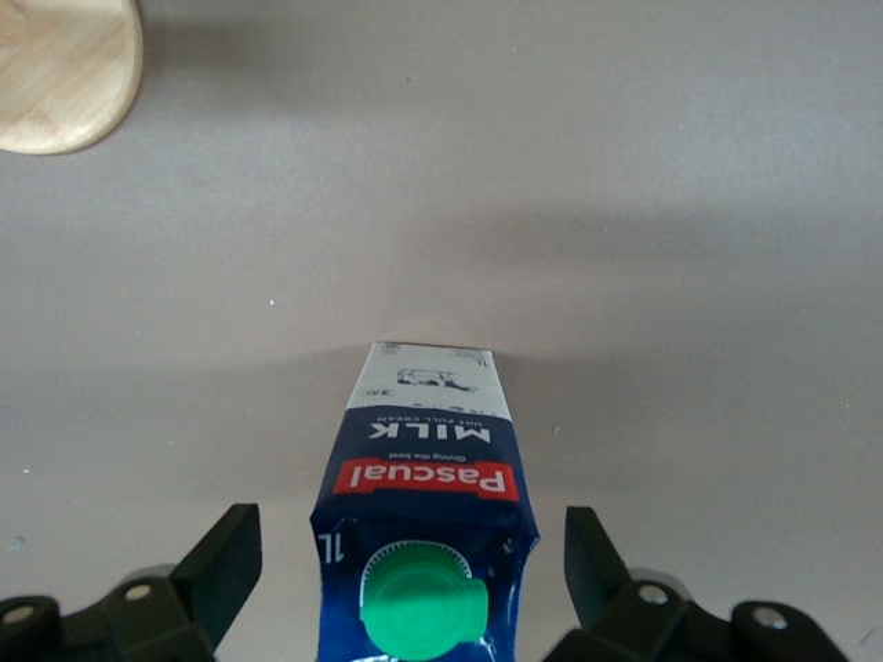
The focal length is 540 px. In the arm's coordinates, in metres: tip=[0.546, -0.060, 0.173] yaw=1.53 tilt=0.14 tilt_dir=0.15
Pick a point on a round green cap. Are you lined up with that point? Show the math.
Round green cap: at (424, 607)
Spot straight below the gripper: (412, 539)
Offset right in the picture: about 0.004 m
Offset up in the picture: about -0.009 m
Picture right, in the arm's axes = (cos(yaw), sin(yaw)) = (cos(1.53), sin(1.53)) = (0.041, 0.999)
Picture up, in the arm's axes = (-sin(yaw), cos(yaw)) = (-0.999, 0.041)
Move = offset right * picture right + offset up * picture up = 0.004 * (0.041, 0.999) + (-0.009) * (-0.999, 0.041) = (0.009, 0.004) m
Target = tip + move = (0.546, -0.060) + (0.009, 0.004) = (0.555, -0.056) m
Distance to move = sqrt(0.009^2 + 0.004^2) = 0.010 m
Lined up (within 0.02 m)? 0.010 < 0.02, so yes
